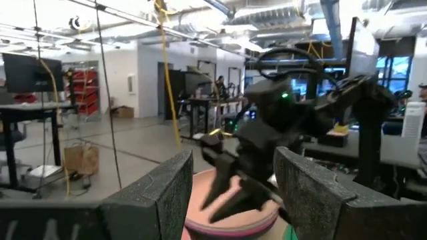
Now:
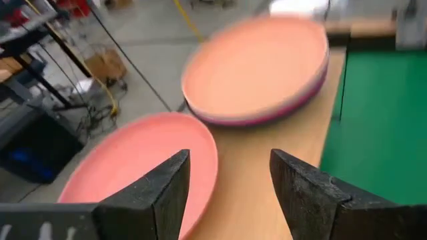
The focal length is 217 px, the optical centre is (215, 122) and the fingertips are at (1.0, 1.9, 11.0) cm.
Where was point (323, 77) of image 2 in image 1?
[271, 221]
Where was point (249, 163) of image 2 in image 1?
out of view
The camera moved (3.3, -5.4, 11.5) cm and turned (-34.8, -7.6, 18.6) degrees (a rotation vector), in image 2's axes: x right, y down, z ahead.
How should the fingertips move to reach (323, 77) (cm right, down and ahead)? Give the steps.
Same point in image 1: (271, 221)
Lens distortion: small, but the parallax is too slight for a reliable depth
Estimated depth ≈ 23.0 cm
Right of the camera ≈ 11.6 cm
Down from the camera ≈ -4.8 cm
From the fingertips = (right, down, depth) - fingertips = (11.6, -4.8, 23.0) - (1.0, 1.9, 11.0) = (10.6, -6.7, 12.0) cm
Between the fingers? no
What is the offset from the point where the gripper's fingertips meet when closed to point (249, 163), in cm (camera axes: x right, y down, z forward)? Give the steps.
Same point in image 1: out of view, so can't triangulate
Estimated depth ≈ 23.2 cm
Right of the camera = (x - centre x) × depth / focal length = (249 - 215) × 23.2 / 217 = 3.6 cm
Down from the camera = (y - centre y) × depth / focal length = (163 - 122) × 23.2 / 217 = 4.4 cm
From the fingertips = (right, down, depth) - fingertips = (3.6, 4.4, 23.2) - (1.0, 1.9, 11.0) = (2.6, 2.5, 12.2) cm
Between the fingers? no
